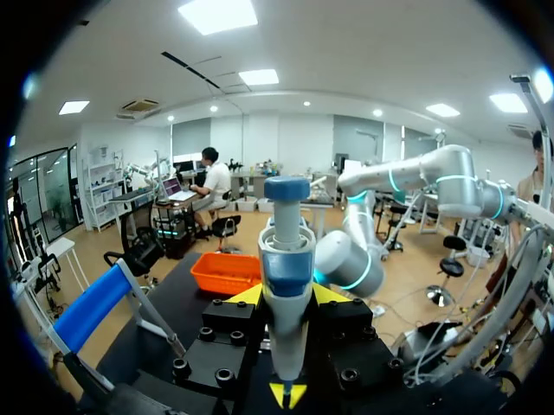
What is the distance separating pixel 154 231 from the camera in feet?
4.673

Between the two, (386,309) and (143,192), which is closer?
(386,309)

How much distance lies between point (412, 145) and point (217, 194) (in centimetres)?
589.7

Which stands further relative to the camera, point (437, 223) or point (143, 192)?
point (437, 223)

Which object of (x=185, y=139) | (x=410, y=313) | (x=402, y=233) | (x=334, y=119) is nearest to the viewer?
(x=410, y=313)

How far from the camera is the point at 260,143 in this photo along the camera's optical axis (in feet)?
16.314

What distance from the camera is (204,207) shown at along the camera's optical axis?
2472 mm

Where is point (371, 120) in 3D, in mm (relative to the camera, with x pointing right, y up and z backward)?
(2677, 2940, -4684)

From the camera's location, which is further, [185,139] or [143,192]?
[185,139]

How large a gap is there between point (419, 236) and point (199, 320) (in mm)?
3675

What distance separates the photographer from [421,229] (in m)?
2.959

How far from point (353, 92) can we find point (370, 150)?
2.486 meters

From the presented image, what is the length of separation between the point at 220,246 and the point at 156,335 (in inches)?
74.09

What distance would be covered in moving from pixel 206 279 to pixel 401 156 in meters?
6.310

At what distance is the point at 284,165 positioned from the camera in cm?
523.1

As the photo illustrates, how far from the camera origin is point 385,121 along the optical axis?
4484 mm

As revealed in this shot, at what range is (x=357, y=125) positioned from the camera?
15.702 ft

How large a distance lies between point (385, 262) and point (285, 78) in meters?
3.343

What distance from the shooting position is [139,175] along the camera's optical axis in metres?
4.105

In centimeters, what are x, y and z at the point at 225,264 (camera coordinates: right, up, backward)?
(-24.7, -20.6, -71.7)

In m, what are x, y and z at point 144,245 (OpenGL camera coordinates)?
(-1.185, -0.249, -1.199)

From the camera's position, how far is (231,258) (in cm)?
71.0

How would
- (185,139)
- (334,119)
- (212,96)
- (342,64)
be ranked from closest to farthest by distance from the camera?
1. (342,64)
2. (212,96)
3. (334,119)
4. (185,139)
